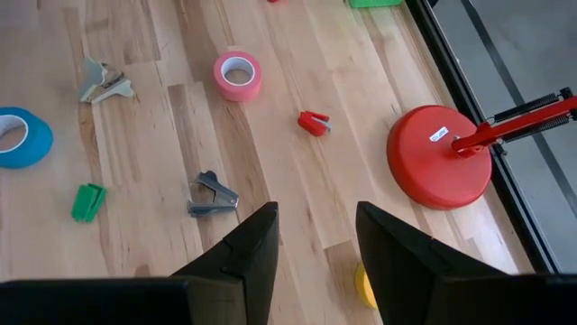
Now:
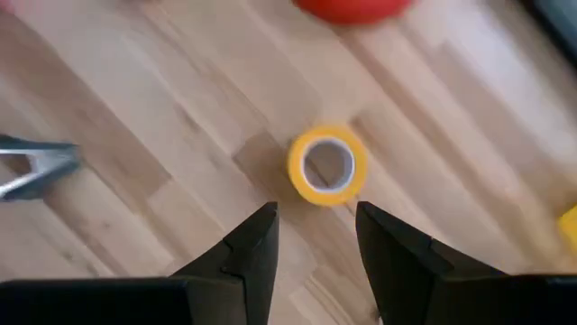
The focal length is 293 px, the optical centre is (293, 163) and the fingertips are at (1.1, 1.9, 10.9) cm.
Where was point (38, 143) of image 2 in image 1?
[225, 189]
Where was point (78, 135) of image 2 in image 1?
[241, 192]
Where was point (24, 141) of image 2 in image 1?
[219, 183]
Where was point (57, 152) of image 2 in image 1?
[231, 198]
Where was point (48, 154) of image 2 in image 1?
[226, 198]
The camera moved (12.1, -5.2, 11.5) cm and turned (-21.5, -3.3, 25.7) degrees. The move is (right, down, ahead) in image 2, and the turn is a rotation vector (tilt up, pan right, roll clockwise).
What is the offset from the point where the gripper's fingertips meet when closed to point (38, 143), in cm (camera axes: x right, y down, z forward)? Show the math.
Same point in image 1: (225, 189)
Lens distortion: small
With the camera's turn undone = (225, 189) rotated by (21.5, 3.3, -25.7) degrees = (235, 105)
Disparity in x = 235 - 38 = 197 px
Pixels from centre = 235 - 293 = -58 px
Depth = (focal length * move right - pixels from centre * move ahead) / disparity = (293 * 12.1 - (-58) * 11.5) / 197 = (3545.3 - (-667)) / 197 = 4212.3 / 197 = 21.4 cm
Right of the camera ~ -19.0 cm
Down from the camera ~ -1.4 cm
Offset = (right, down, depth) - fingertips = (-19.0, -1.4, 21.4) - (1.1, 1.9, 10.9) = (-20.1, -3.3, 10.5) cm
Between the fingers? no
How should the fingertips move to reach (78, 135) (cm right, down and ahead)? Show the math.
Same point in image 1: (241, 192)
Lens distortion: small
With the camera's turn undone = (241, 192) rotated by (21.5, 3.3, -25.7) degrees = (250, 100)
Disparity in x = 250 - 78 = 172 px
Pixels from centre = 250 - 293 = -43 px
Depth = (focal length * move right - pixels from centre * move ahead) / disparity = (293 * 12.1 - (-43) * 11.5) / 172 = (3545.3 - (-494.5)) / 172 = 4039.8 / 172 = 23.5 cm
Right of the camera ~ -17.5 cm
Down from the camera ~ -2.2 cm
Offset = (right, down, depth) - fingertips = (-17.5, -2.2, 23.5) - (1.1, 1.9, 10.9) = (-18.6, -4.1, 12.6) cm
Between the fingers? no
